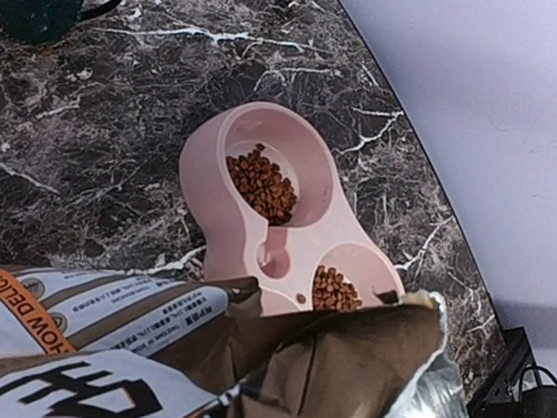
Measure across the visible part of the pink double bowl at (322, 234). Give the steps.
Real size: about 18.0 cm
Opposite edges: (213, 118), (311, 293)
Size in pixels = sqrt((311 - 213)^2 + (293 - 118)^2) = 201 px
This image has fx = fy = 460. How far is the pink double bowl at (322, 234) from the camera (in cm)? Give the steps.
Depth = focal length * real size / size in pixels = 460 * 18.0 / 201 = 41.2 cm
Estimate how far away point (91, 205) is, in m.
0.366
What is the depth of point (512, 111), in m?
0.578
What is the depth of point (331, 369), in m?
0.093
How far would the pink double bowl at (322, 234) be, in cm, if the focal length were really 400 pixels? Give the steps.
Depth = focal length * real size / size in pixels = 400 * 18.0 / 201 = 35.8 cm
